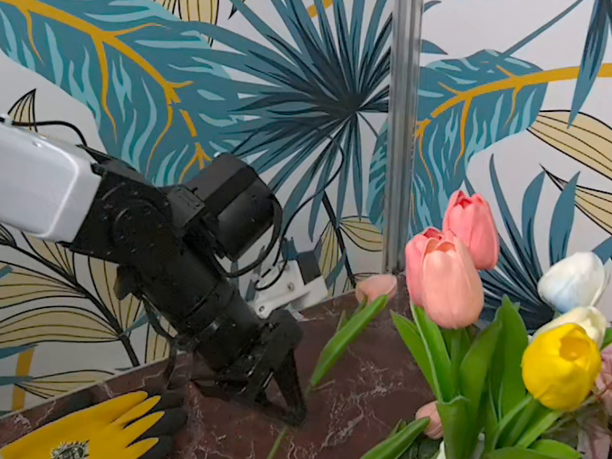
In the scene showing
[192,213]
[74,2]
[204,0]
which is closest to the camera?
[192,213]

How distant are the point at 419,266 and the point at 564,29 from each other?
48.3 cm

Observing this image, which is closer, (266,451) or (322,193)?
(266,451)

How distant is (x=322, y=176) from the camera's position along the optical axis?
2.940 ft

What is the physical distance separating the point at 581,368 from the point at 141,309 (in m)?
0.657

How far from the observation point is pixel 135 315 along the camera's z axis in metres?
0.820

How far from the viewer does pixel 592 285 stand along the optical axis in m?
0.345

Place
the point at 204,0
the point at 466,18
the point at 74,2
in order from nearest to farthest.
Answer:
the point at 74,2, the point at 204,0, the point at 466,18

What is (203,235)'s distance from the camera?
464 millimetres

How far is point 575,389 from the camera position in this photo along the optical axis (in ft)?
0.890

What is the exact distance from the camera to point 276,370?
0.534m

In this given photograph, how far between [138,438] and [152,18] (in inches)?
17.39

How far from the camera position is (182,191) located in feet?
1.542

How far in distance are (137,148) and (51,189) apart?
0.364 metres

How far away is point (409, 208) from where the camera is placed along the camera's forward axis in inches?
38.33

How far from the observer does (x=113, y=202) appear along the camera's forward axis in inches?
15.67

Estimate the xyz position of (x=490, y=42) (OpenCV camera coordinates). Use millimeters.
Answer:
(253, -240, 752)

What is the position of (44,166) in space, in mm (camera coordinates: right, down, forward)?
(-166, -39, 372)

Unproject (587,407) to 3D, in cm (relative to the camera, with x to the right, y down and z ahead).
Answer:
(27.4, 15.8, 56.0)

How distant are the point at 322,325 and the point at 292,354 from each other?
326mm

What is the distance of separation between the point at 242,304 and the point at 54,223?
0.550ft

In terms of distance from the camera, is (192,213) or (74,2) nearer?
(192,213)

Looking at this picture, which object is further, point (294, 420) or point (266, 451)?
point (266, 451)
